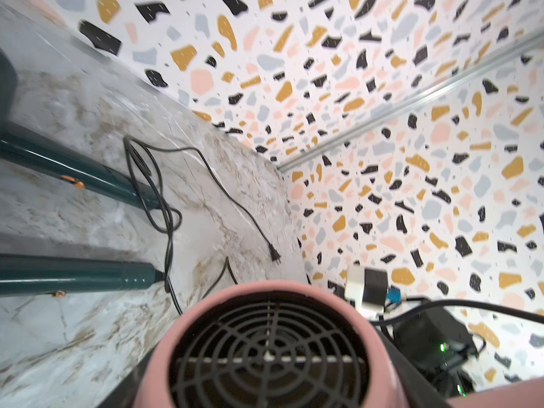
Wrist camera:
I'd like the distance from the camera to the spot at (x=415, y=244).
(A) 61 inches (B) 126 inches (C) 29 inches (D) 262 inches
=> C
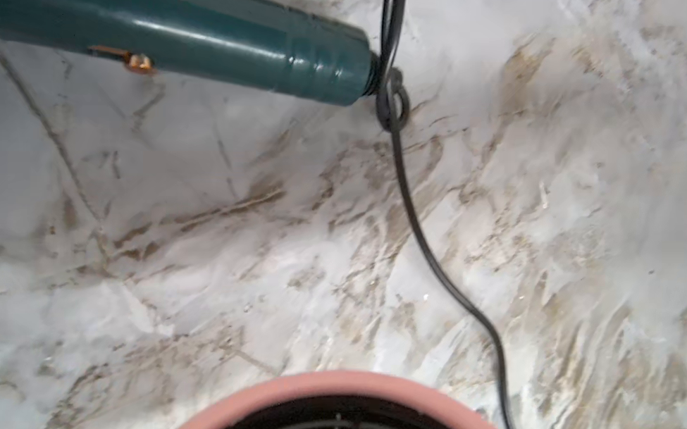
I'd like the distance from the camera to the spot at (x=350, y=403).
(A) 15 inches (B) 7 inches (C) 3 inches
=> C
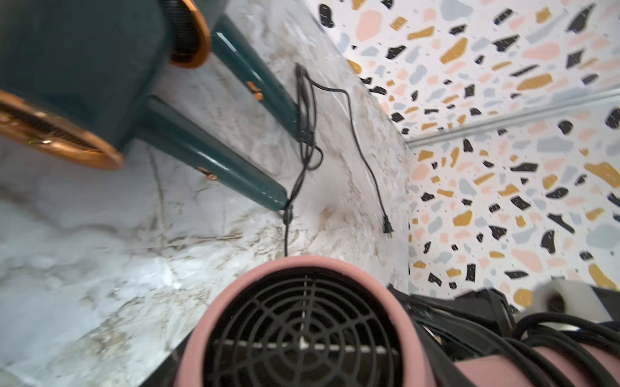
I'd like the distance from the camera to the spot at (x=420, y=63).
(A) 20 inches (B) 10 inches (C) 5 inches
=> A
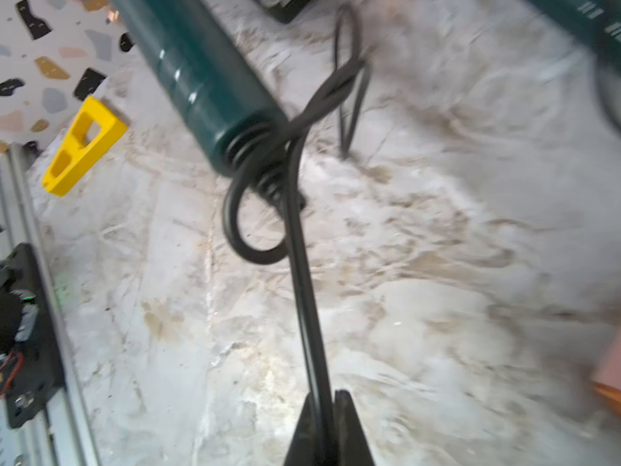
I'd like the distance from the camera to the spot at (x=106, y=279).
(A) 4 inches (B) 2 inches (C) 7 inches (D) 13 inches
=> D
